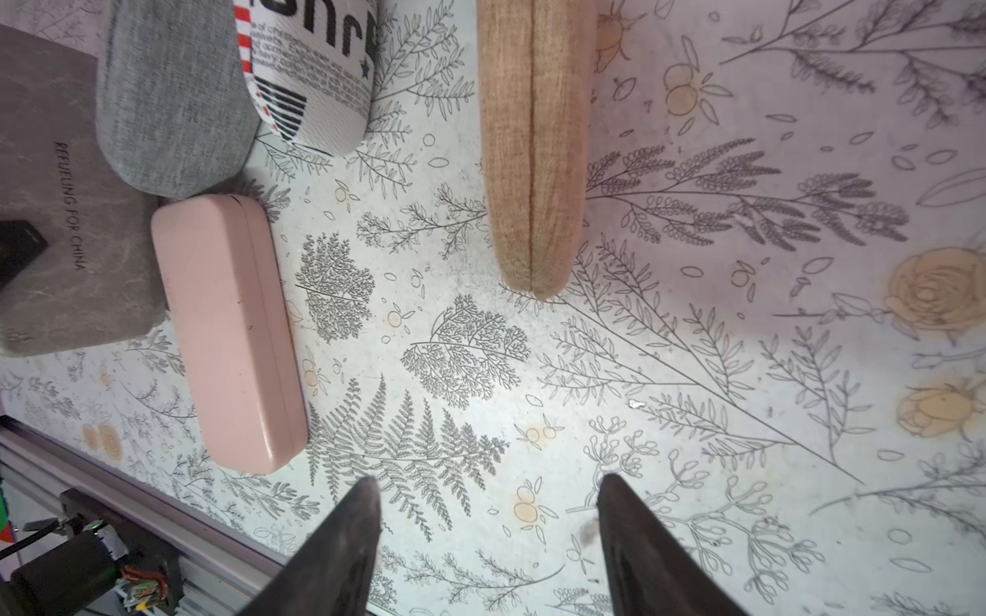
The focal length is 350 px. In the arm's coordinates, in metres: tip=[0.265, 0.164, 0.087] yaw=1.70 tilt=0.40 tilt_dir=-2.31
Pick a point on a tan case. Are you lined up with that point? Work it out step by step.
Tan case: at (533, 159)
Going straight down, the gripper lands at: (532, 386)
Gap right in the image ≈ 0.006 m
Gap up in the image ≈ 0.089 m
Image right, in the arm's axes = (cos(yaw), sin(yaw)) = (cos(1.70), sin(1.70)) = (-0.129, 0.992)
Image up, in the arm's axes = (-sin(yaw), cos(yaw)) = (-0.992, -0.129)
Move = gap right * image right + gap up * image up = 0.006 * (-0.129, 0.992) + 0.089 * (-0.992, -0.129) = (-0.089, -0.006) m
Goal = tip + move = (0.265, 0.164) + (-0.089, -0.006) = (0.176, 0.158) m
Distance to move = sqrt((-0.089)^2 + (-0.006)^2) = 0.089 m
Lined up (within 0.02 m)? 0.089 >= 0.02, so no
